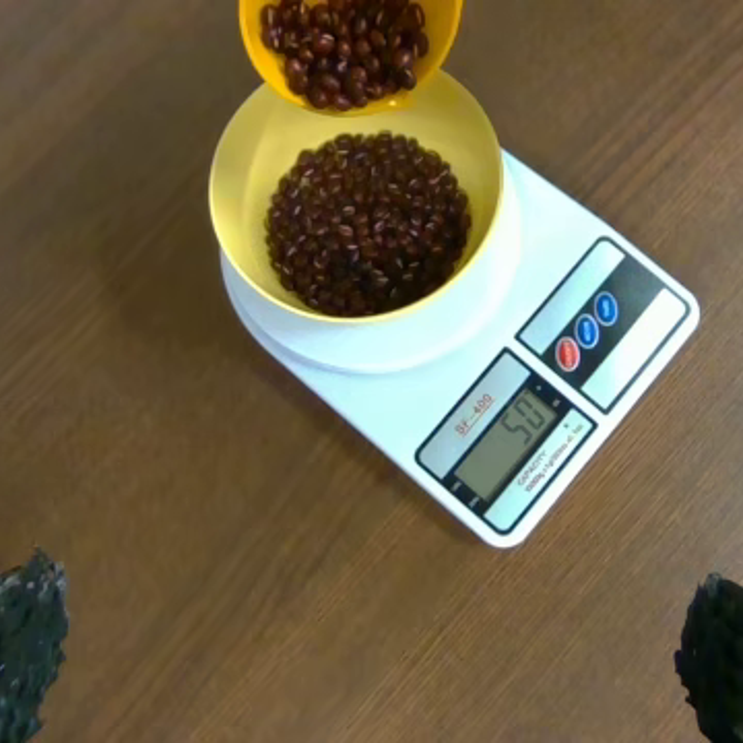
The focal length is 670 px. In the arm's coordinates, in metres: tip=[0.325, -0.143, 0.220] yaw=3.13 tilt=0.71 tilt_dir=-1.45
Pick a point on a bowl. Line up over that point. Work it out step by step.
Bowl: at (240, 207)
Going straight down, the gripper lands at: (434, 563)
Gap right in the picture: about -0.081 m
Gap up in the picture: about 0.149 m
Picture right, in the arm's axes = (cos(yaw), sin(yaw)) = (cos(3.13), sin(3.13)) = (-1.000, 0.012)
Picture up, in the arm's axes = (-sin(yaw), cos(yaw)) = (-0.012, -1.000)
Move = gap right * picture right + gap up * picture up = -0.081 * (-1.000, 0.012) + 0.149 * (-0.012, -1.000) = (0.079, -0.150) m
Target = tip + move = (0.325, -0.143) + (0.079, -0.150) = (0.404, -0.293) m
Length of the move = sqrt(0.079^2 + (-0.150)^2) = 0.170 m
Lined up before the move (within 0.02 m)? 0.170 >= 0.02, so no
